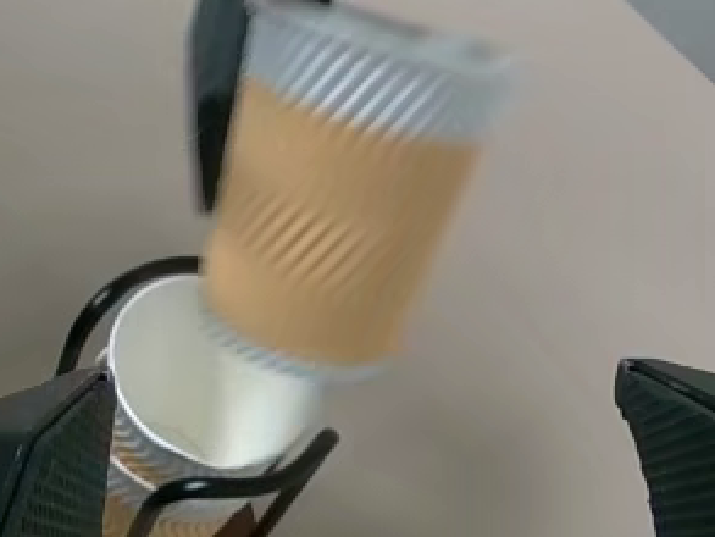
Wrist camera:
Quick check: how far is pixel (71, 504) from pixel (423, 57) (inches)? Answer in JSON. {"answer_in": 5.9}
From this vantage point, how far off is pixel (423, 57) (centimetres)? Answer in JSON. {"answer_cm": 21.3}
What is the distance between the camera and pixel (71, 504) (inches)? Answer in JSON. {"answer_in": 3.3}
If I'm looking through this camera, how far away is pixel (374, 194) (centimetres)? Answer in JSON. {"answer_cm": 22.8}
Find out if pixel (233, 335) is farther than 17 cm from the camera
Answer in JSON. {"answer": true}
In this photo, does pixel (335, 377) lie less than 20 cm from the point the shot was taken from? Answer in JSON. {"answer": false}
